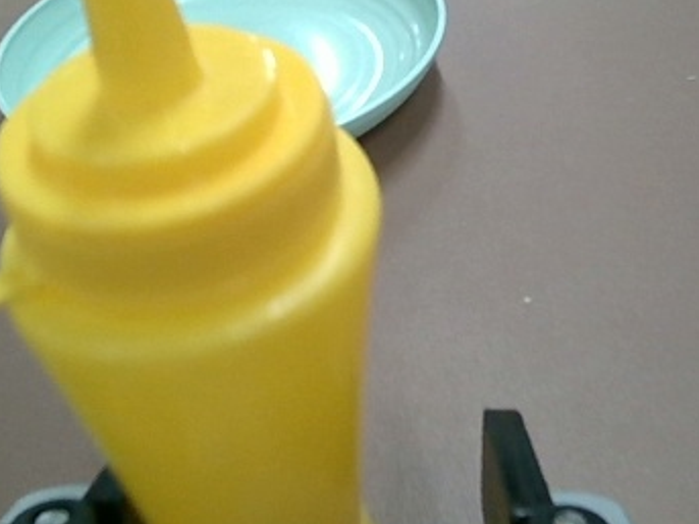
What is the two-direction offset between the gripper axis and the yellow mustard bottle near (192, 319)? [millimetres] Reply in plain English.

Shift 10 millimeters left and 53 millimeters up.

